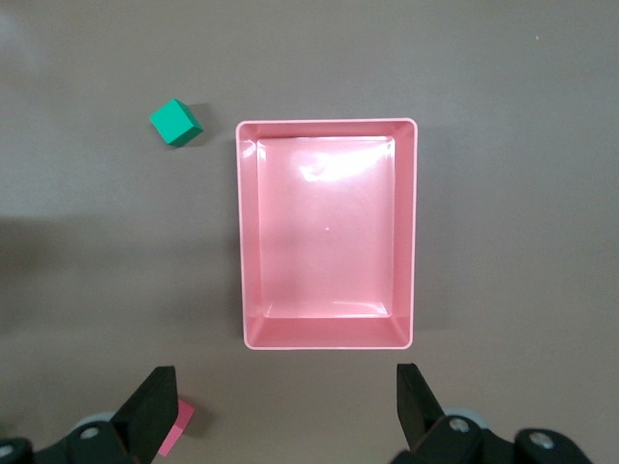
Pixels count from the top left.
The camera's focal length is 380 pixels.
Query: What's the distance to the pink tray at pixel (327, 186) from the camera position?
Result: about 0.600 meters
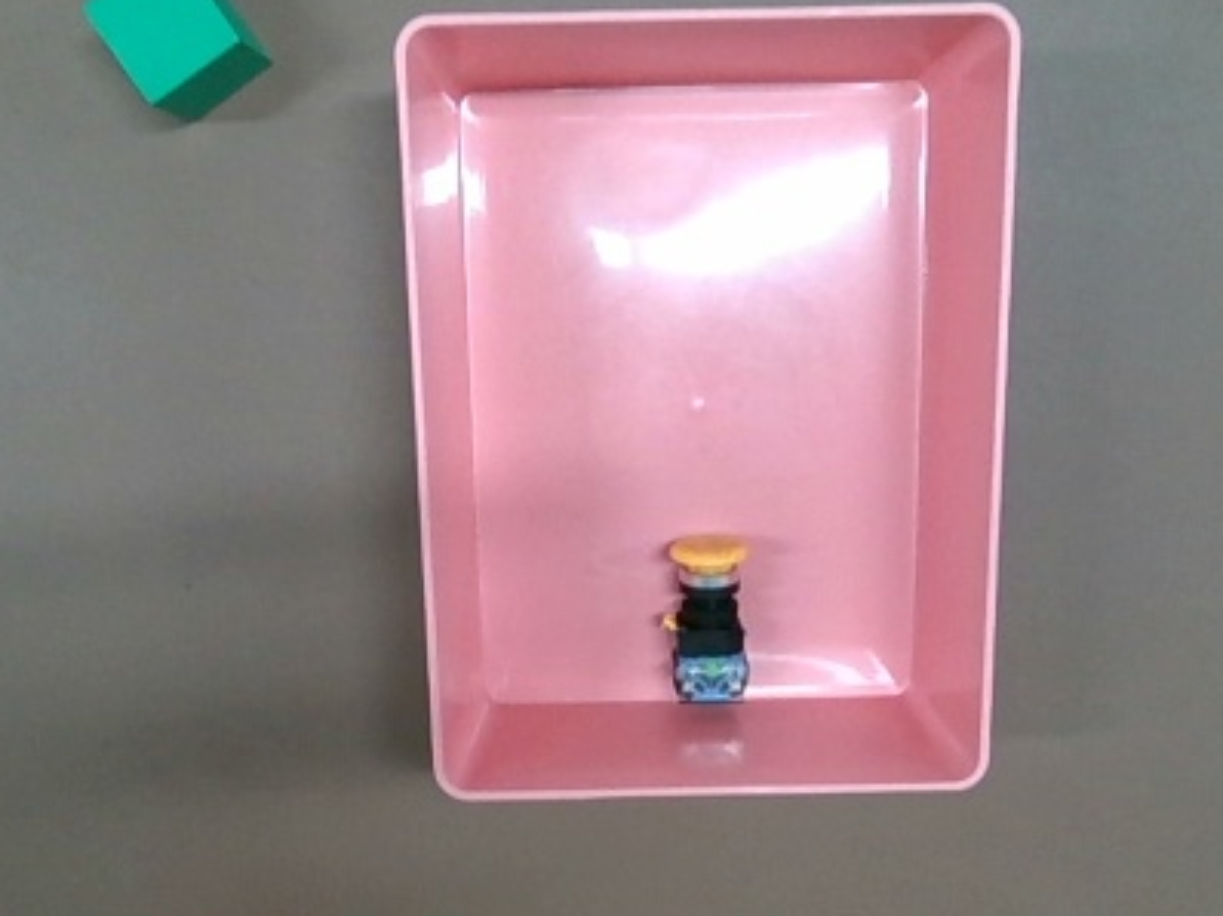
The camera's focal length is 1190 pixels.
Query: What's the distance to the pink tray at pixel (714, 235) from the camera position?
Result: about 0.561 meters
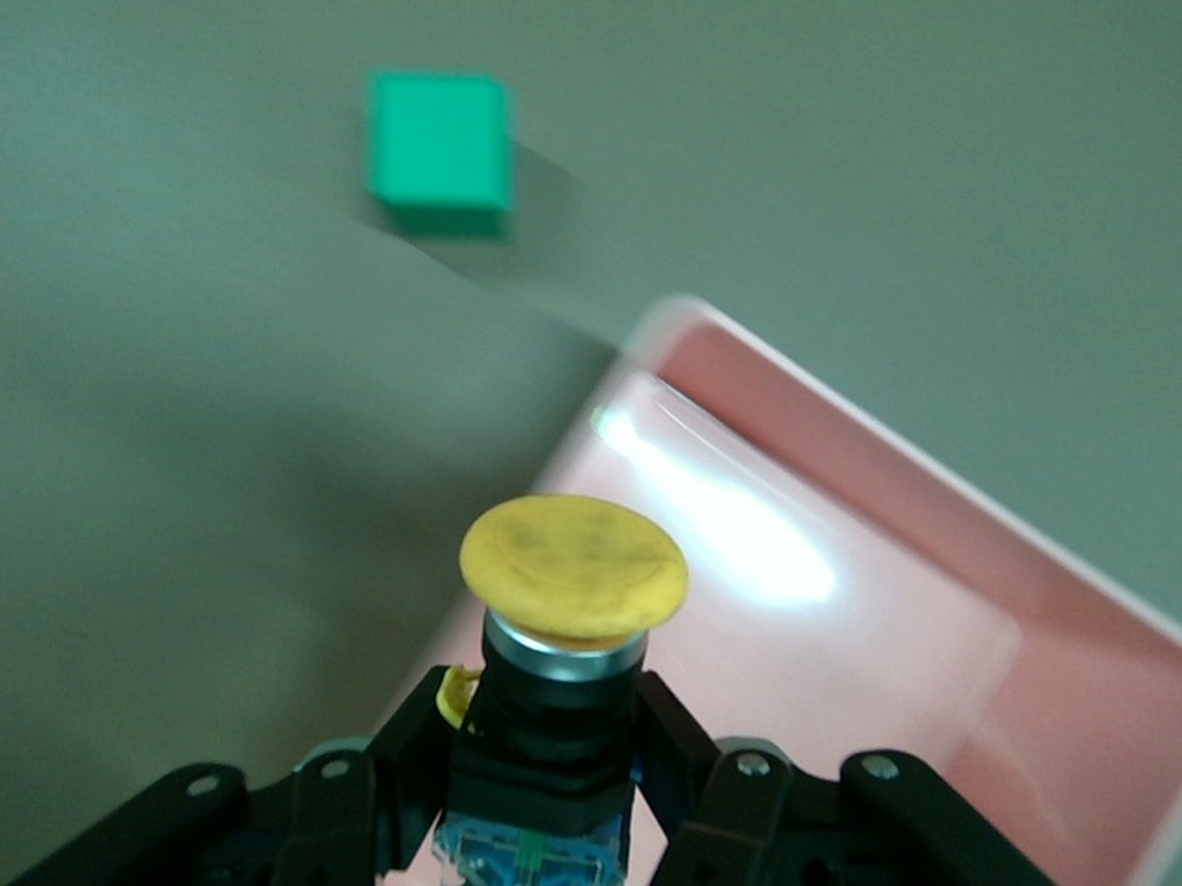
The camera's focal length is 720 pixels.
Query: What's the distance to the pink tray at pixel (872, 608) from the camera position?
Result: about 0.330 meters
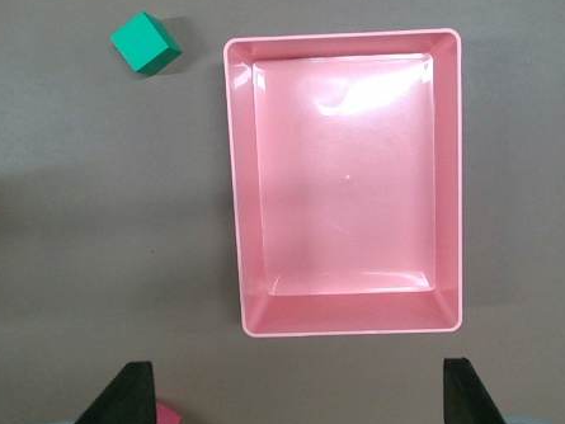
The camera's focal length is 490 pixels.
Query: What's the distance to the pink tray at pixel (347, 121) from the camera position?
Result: about 0.601 meters
